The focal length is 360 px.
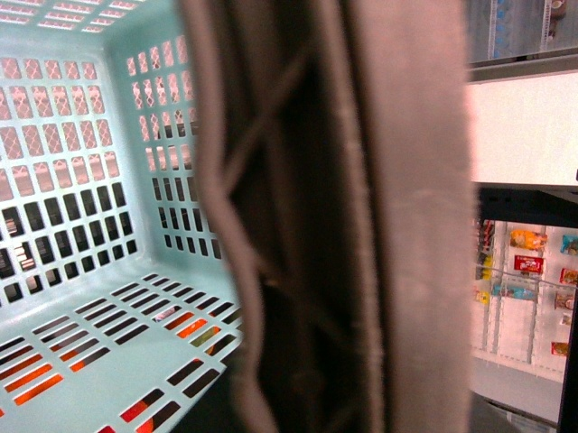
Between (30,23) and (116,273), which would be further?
(116,273)

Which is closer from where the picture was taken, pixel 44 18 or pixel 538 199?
pixel 44 18

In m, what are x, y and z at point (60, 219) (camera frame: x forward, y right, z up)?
(0.282, -0.180, 0.001)

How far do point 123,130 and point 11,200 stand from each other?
100 mm

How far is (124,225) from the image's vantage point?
32.4cm

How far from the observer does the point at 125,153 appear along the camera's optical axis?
1.030 ft

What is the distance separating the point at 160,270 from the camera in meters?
0.336

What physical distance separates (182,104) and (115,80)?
70 millimetres

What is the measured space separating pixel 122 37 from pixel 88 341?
227 mm

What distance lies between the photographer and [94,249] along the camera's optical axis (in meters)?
0.306

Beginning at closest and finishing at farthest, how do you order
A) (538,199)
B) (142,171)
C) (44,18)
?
(44,18) < (142,171) < (538,199)

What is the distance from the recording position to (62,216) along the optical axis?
283 millimetres

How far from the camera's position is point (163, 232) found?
331 millimetres

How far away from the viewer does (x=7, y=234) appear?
255mm

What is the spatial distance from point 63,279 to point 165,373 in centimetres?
13.2

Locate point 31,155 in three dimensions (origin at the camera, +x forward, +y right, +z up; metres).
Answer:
(0.260, -0.188, 0.048)

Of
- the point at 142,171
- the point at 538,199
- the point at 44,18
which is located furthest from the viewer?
the point at 538,199

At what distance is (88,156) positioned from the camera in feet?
0.958

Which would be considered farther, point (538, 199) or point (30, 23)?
point (538, 199)

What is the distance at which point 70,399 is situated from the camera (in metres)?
0.207

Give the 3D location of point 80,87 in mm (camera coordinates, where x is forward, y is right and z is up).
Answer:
(279, -163, 104)

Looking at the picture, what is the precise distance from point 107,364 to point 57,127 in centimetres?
17.8

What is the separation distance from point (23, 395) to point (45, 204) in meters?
0.134
